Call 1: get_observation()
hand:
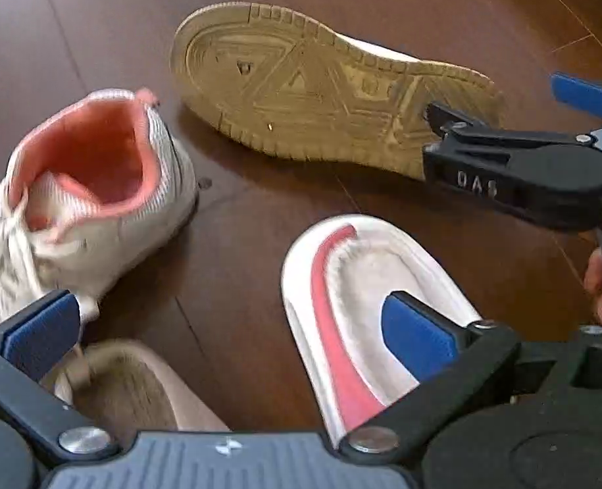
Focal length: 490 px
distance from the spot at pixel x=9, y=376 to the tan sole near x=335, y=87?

Roughly 0.248 metres

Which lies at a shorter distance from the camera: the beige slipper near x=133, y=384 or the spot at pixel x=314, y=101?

The beige slipper near x=133, y=384

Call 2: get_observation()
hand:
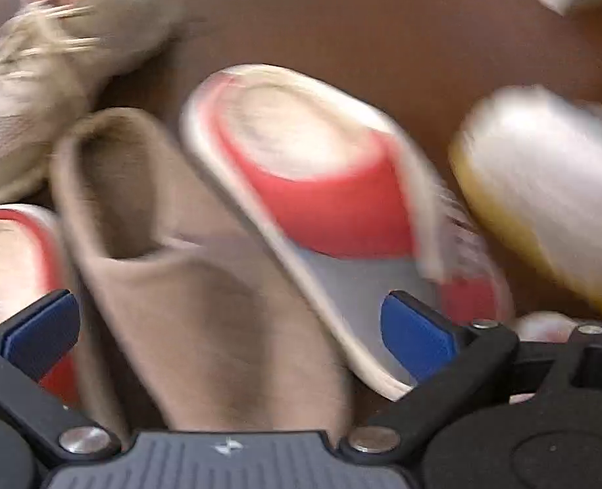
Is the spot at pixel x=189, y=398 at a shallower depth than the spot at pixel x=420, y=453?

Nope

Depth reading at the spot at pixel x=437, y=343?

Roughly 0.113 metres

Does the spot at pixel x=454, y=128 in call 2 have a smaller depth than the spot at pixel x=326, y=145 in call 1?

Nope

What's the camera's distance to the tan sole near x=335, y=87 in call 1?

Roughly 0.279 metres

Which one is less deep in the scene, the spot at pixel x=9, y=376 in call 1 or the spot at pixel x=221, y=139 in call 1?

The spot at pixel x=9, y=376 in call 1

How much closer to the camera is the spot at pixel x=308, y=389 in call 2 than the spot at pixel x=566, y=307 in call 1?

0.074 metres

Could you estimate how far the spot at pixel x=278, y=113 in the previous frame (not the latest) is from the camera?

Roughly 0.297 metres

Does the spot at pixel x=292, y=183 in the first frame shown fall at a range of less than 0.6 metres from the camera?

Yep

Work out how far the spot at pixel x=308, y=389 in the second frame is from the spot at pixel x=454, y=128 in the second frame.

Roughly 0.235 metres

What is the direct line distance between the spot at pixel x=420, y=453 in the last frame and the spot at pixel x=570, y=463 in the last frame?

Roughly 0.023 metres

